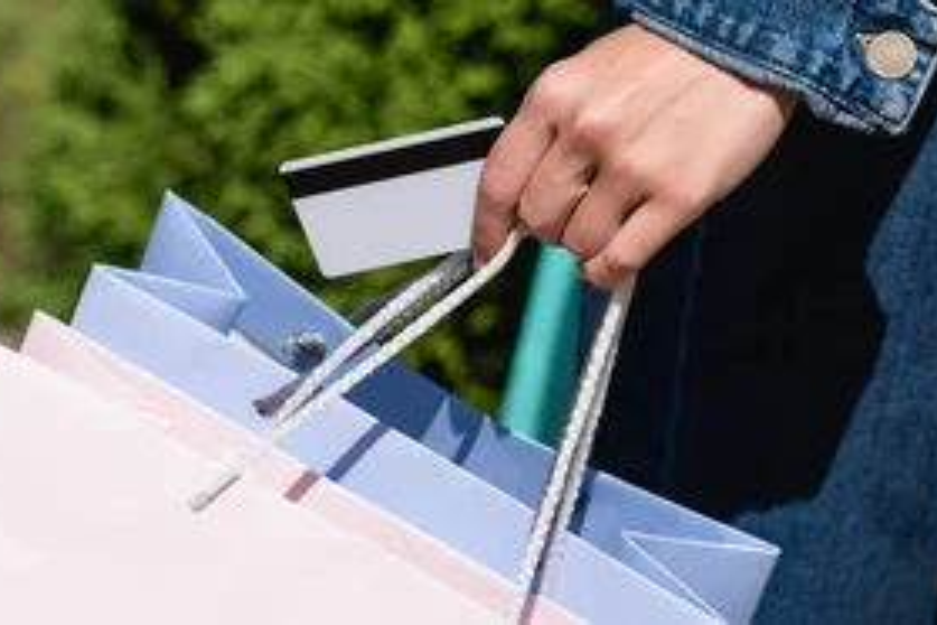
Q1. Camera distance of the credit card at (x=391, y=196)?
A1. 1.37 m.

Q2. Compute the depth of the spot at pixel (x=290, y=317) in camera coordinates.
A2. 1.41 m.

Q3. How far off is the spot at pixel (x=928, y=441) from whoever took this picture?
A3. 1.48 m.

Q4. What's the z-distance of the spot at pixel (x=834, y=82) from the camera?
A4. 1.36 m.

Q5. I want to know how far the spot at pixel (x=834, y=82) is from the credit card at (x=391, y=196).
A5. 0.16 m.

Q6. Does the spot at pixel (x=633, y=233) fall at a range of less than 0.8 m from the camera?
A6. No.

